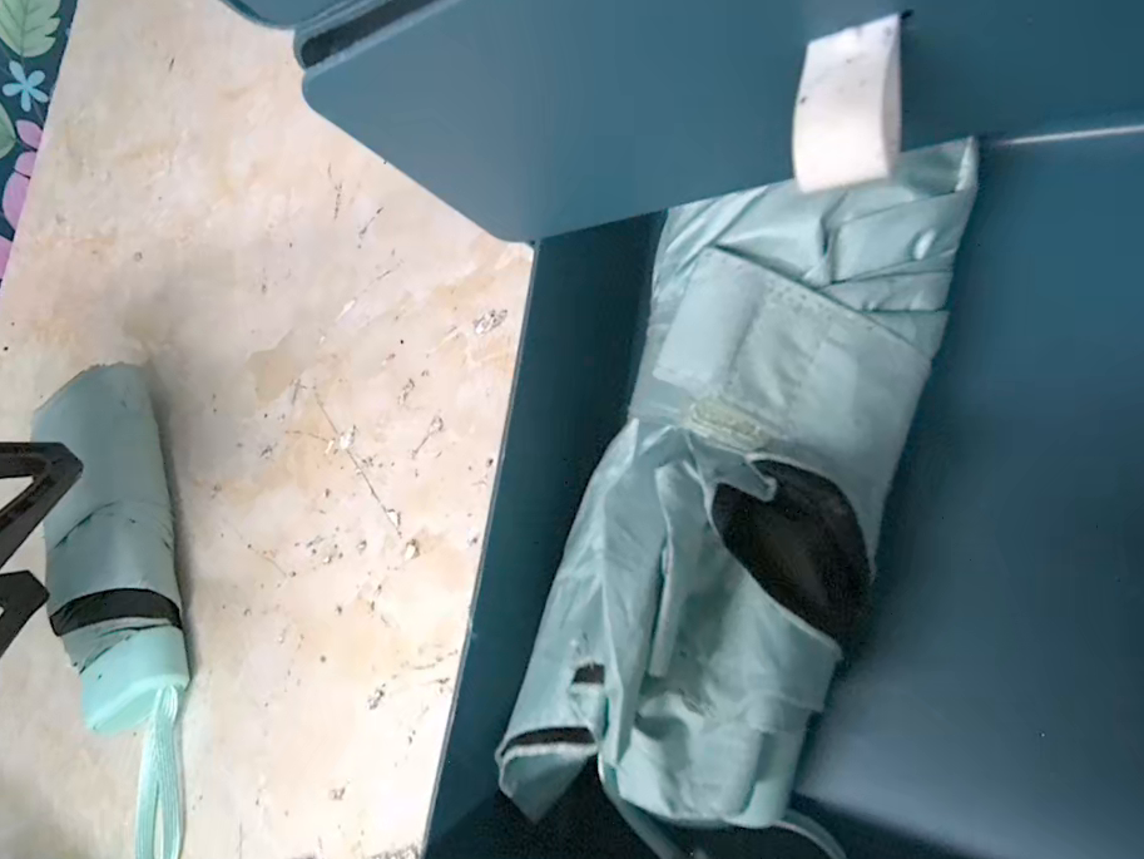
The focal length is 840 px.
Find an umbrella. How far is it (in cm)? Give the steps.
Location: (110, 527)
Opposite edges: (57, 635), (187, 620)
Size in the image = √((187 - 57)² + (635 - 620)²) = 131 px
Physical size ≈ 5.7 cm
Depth = focal length · physical size / size in the image = 840 · 5.7 / 131 = 36.5 cm
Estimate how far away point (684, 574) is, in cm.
17.3
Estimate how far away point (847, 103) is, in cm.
11.9
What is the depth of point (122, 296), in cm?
48.4
